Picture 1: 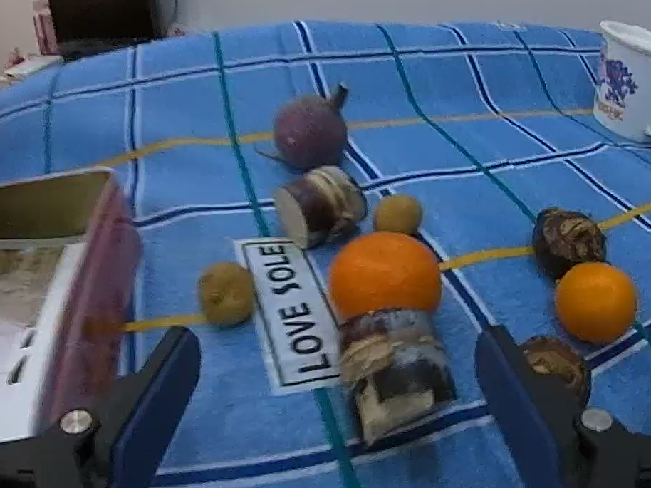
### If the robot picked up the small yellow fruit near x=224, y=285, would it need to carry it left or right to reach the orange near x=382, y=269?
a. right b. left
a. right

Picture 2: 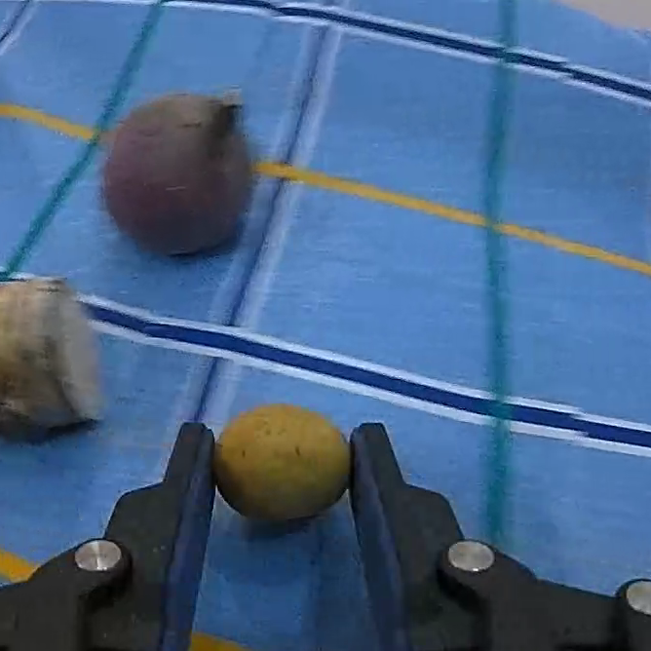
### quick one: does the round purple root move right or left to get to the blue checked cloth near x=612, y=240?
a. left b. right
b. right

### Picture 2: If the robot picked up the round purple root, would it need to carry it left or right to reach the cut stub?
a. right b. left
b. left

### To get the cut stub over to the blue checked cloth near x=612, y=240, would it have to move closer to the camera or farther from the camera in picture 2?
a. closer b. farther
b. farther

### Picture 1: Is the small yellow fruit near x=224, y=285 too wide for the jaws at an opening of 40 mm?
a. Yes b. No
b. No

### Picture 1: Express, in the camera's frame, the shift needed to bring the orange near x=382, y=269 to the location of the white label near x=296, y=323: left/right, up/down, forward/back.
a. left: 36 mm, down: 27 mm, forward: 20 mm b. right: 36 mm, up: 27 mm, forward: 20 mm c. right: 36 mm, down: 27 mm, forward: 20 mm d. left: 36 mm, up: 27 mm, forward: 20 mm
a. left: 36 mm, down: 27 mm, forward: 20 mm

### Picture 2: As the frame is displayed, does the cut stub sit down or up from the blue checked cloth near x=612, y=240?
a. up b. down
b. down

